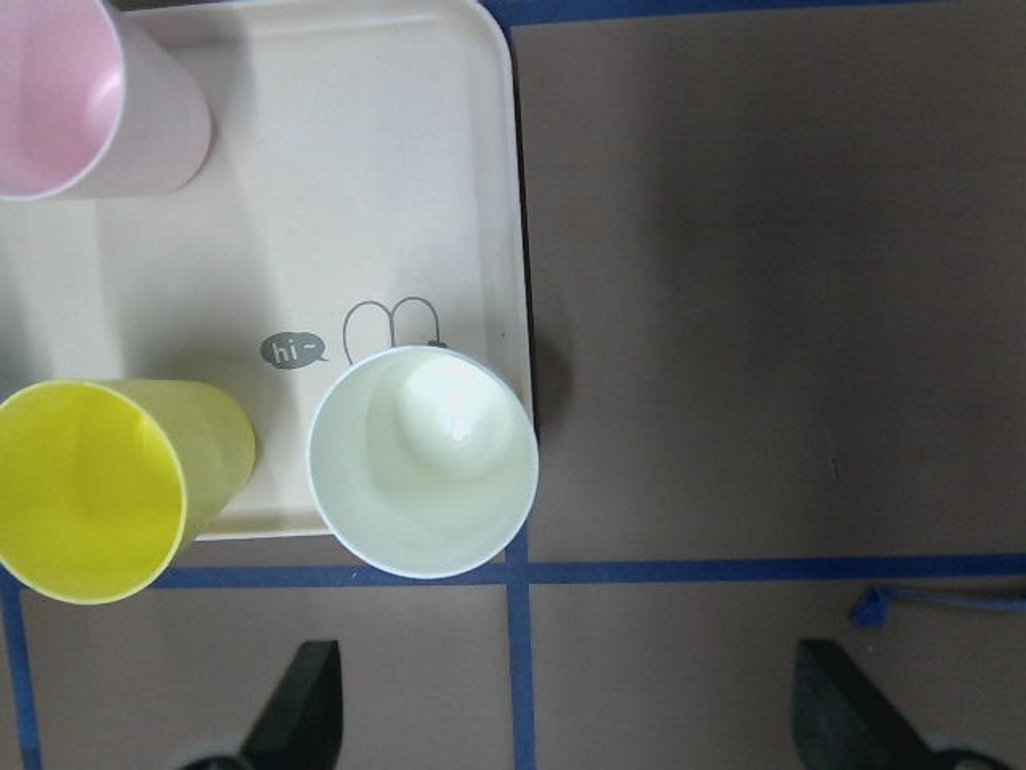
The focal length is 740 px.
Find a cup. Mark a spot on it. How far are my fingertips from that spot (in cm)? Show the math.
Where the fingertips would meet: pixel (574, 655), depth: about 16.0 cm
Cup: pixel (119, 466), depth: about 31.0 cm
Forward = object depth - fingertip depth = 31.0 - 16.0 = 15.0 cm
Right of the fingertips: about -17.8 cm
Down from the fingertips: about -2.5 cm
Total distance = sqrt(forward^2 + right^2 + down^2) = sqrt(15.0^2 + (-17.8)^2 + (-2.5)^2) = 23.4 cm
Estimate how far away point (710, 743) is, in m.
0.342
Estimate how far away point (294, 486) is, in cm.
33.5
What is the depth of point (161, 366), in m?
0.329
